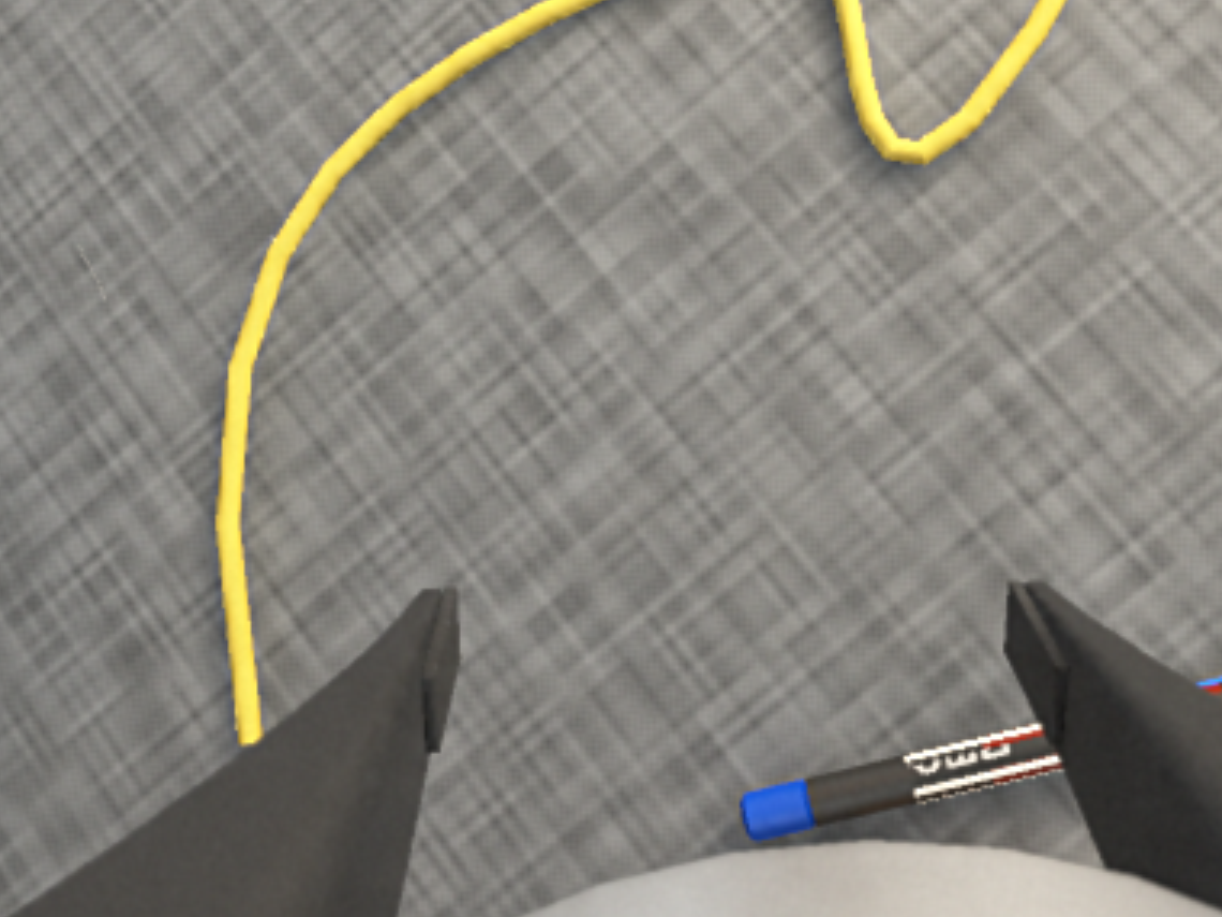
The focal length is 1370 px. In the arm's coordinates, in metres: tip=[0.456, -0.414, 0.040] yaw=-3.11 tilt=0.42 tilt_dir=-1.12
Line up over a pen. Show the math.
Pen: at (1030, 754)
Spot straight below the gripper: (799, 540)
Gap right in the image ≈ 0.039 m
Gap up in the image ≈ -0.035 m
Image right, in the arm's axes = (cos(yaw), sin(yaw)) = (cos(-3.11), sin(-3.11)) = (-1.000, -0.032)
Image up, in the arm's axes = (-sin(yaw), cos(yaw)) = (0.032, -1.000)
Move = gap right · image right + gap up · image up = 0.039 · (-1.000, -0.032) + (-0.035) · (0.032, -1.000) = (-0.040, 0.034) m
Goal = tip + move = (0.456, -0.414) + (-0.040, 0.034) = (0.416, -0.380) m
Distance to move = √((-0.040)² + 0.034²) = 0.052 m
Lined up before moving (within 0.02 m)? 0.052 ≥ 0.02, so no
